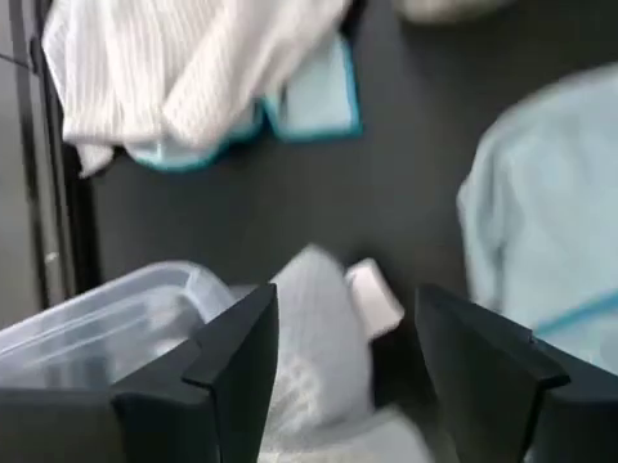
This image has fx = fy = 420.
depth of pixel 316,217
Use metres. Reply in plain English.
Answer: Estimated at 0.320 m.
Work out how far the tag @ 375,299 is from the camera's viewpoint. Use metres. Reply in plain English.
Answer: The camera is 0.293 m from the tag @ 375,299.
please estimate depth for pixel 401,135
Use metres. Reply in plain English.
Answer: 0.299 m or so.
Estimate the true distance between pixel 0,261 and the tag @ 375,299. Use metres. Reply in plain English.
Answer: Estimated: 1.932 m.
